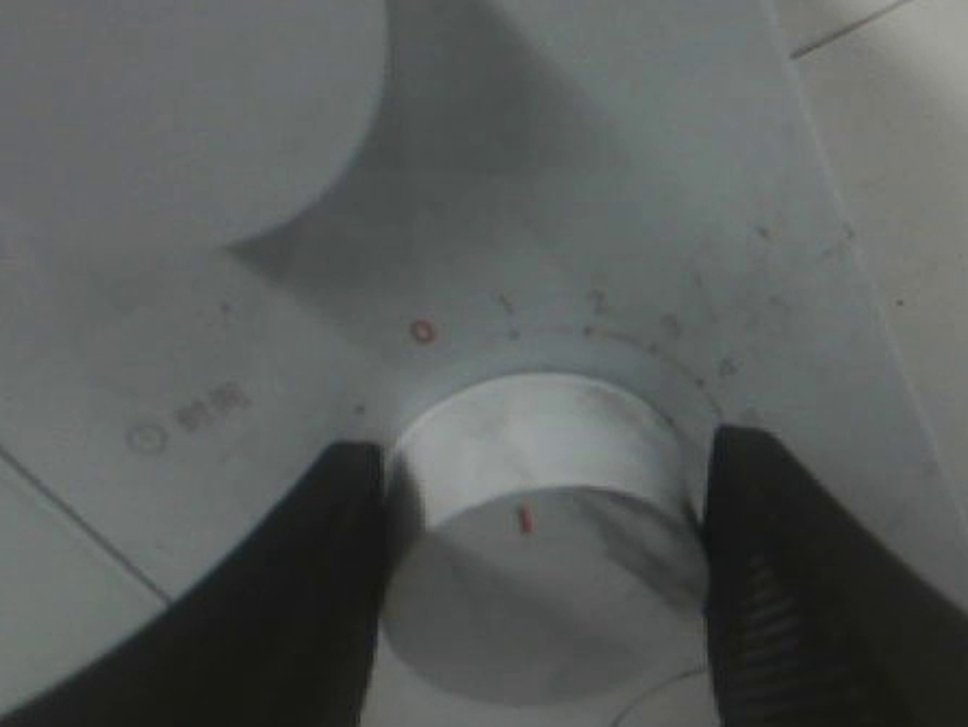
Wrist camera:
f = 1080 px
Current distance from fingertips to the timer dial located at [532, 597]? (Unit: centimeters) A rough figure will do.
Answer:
1 centimetre
